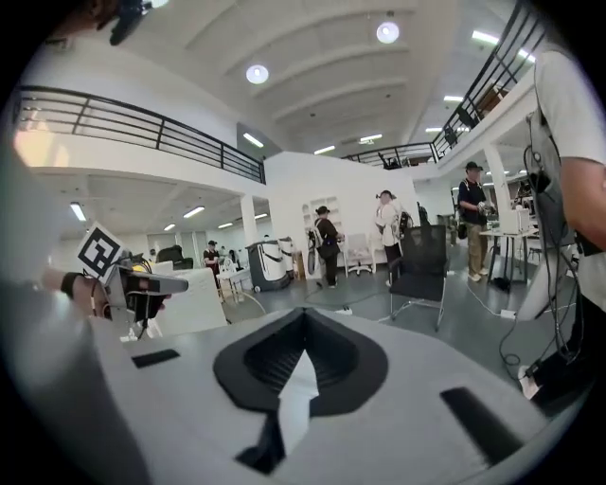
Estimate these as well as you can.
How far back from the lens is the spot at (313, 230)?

The depth is 8 feet.

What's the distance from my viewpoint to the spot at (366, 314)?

It's about 5 feet away.

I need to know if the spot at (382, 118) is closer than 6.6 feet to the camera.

No.

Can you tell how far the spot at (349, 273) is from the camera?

Close to 11 feet.

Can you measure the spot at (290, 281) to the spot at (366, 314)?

Best guess: 7 feet.

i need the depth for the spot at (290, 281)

I'd estimate 11 feet.

